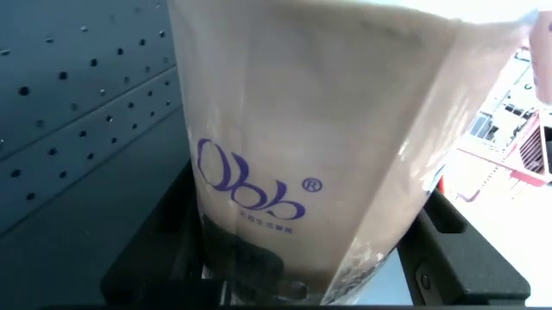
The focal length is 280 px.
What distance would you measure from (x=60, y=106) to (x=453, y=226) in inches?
9.67

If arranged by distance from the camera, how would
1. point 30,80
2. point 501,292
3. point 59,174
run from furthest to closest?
point 59,174, point 30,80, point 501,292

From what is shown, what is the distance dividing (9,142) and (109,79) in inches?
3.31

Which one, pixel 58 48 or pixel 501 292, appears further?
pixel 58 48

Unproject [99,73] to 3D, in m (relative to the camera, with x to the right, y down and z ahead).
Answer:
(-0.140, -0.070, 0.219)

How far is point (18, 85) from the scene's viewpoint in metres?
0.172

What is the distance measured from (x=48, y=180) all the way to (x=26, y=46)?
0.094m

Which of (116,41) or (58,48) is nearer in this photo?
(58,48)

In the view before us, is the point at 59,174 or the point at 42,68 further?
the point at 59,174

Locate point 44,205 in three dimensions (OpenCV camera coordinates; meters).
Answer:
(-0.177, 0.034, 0.211)

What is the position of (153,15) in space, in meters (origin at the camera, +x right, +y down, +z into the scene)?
(-0.112, -0.133, 0.250)

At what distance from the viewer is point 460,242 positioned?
7.5 centimetres

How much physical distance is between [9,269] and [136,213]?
82 mm

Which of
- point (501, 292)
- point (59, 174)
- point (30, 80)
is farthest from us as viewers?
point (59, 174)

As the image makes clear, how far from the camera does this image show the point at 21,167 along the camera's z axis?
0.187 m

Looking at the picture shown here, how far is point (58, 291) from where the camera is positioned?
0.589 feet

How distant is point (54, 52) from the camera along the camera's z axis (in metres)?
0.185

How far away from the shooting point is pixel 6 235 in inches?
7.57

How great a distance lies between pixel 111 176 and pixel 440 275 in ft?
0.839

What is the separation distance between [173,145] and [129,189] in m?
0.065

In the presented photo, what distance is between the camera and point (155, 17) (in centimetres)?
25.4

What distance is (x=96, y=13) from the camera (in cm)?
20.2

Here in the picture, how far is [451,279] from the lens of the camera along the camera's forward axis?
0.068 metres
